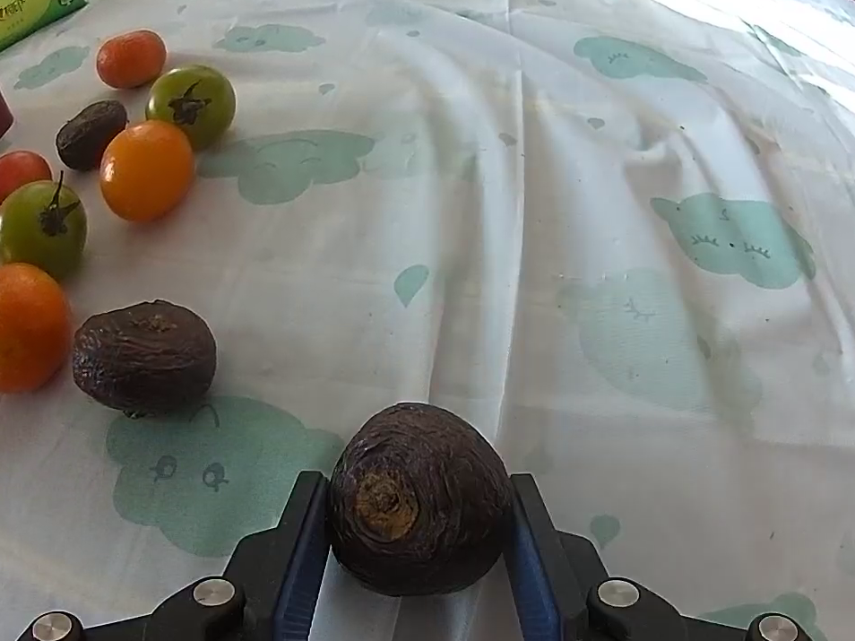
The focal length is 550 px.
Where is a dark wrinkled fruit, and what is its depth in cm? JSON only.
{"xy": [418, 504], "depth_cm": 10.2}
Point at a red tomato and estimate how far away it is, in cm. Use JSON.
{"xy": [19, 168], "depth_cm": 17.4}
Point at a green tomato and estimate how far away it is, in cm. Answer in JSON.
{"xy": [194, 99], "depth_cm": 18.4}
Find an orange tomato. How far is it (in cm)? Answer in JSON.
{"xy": [149, 168], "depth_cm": 16.7}
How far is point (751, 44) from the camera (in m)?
0.271
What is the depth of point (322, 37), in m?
0.259
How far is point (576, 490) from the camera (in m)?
0.128
